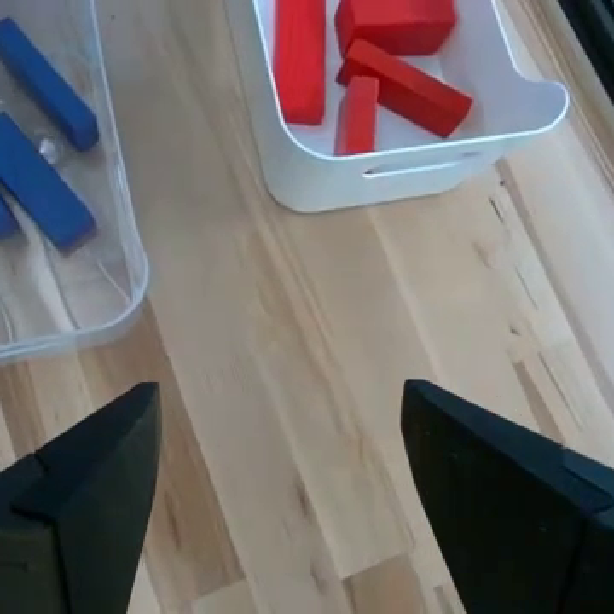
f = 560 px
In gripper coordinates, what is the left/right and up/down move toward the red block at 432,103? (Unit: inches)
right by 3.9in and up by 2.2in

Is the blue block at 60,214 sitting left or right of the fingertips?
left

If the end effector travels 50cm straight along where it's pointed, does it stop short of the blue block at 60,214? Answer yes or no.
no

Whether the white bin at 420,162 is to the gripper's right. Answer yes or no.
yes

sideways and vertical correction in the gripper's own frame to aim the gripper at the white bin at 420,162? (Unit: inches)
right by 3.0in and up by 1.1in

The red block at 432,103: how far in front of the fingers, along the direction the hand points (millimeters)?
236mm

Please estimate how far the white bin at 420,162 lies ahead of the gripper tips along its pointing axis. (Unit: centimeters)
17.6cm

